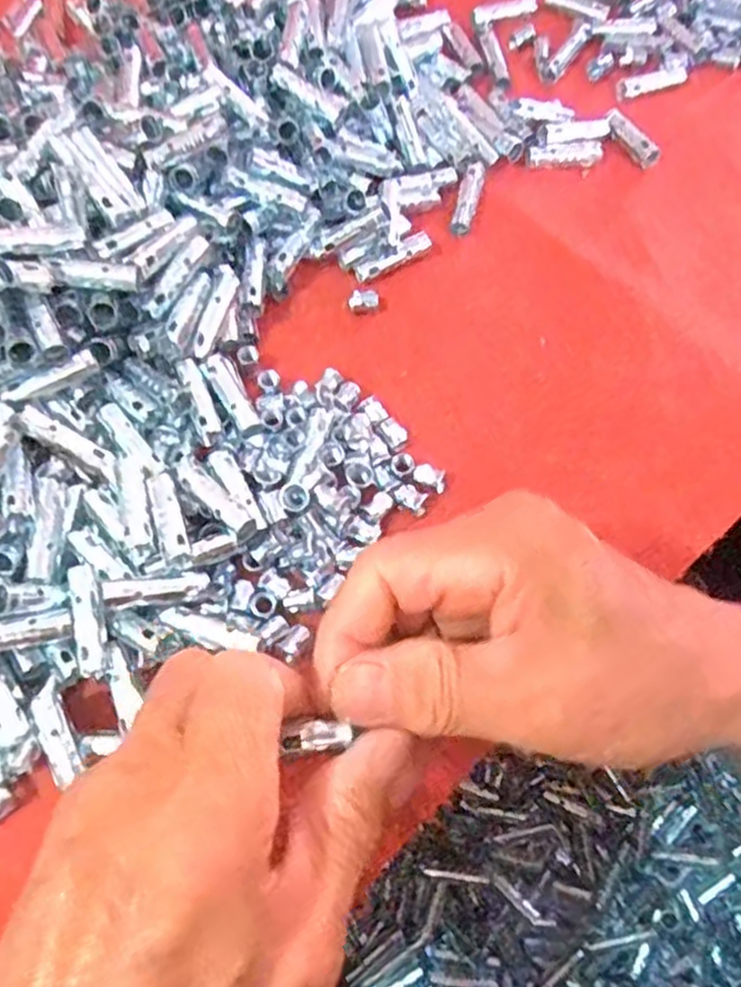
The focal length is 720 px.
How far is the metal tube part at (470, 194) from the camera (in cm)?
36.5
